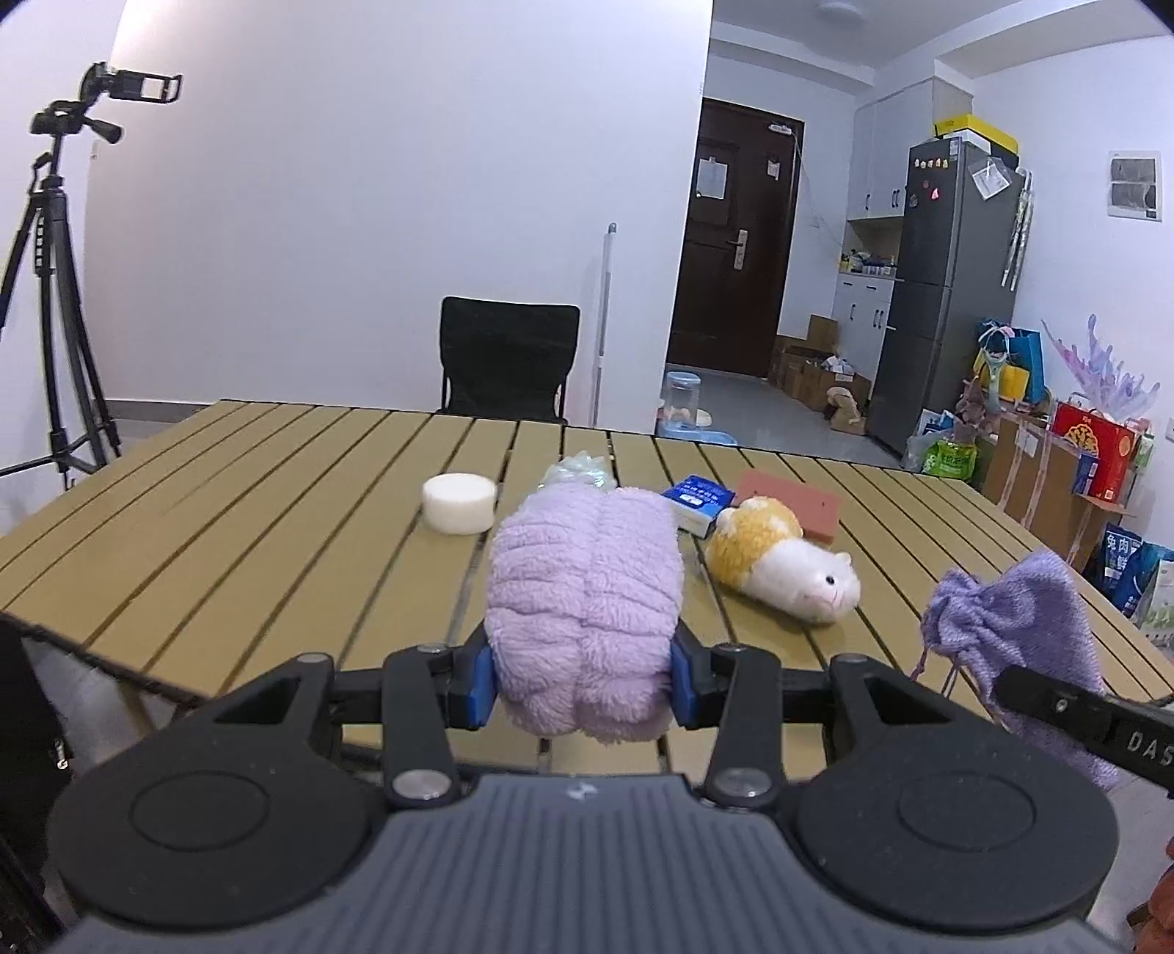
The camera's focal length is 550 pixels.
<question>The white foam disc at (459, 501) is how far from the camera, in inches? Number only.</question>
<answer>16.7</answer>
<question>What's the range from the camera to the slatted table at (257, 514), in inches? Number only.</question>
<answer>16.3</answer>
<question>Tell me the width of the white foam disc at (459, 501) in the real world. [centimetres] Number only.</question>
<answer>6.0</answer>
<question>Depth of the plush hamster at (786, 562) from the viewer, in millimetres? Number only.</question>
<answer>356</answer>
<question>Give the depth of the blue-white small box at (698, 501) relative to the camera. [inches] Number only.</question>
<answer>18.8</answer>
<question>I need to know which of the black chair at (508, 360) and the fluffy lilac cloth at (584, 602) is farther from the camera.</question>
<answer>black chair</answer>
